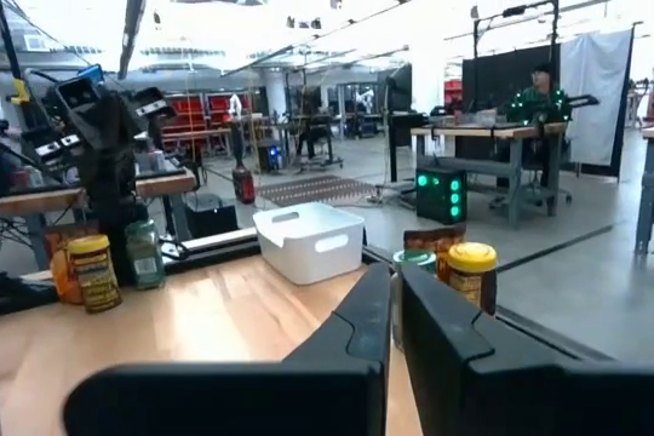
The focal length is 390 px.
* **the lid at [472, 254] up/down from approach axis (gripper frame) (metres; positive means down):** 0.12
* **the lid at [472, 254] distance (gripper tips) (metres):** 0.31
